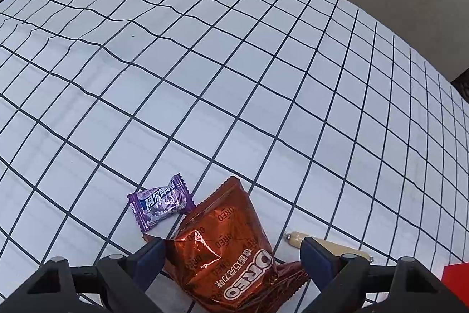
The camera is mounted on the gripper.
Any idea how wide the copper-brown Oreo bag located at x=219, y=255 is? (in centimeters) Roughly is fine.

6cm

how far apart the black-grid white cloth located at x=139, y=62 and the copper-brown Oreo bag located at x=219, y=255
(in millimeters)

183mm

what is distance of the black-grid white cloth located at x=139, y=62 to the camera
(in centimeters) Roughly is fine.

22cm

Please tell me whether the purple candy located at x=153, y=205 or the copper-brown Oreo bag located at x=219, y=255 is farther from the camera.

the purple candy

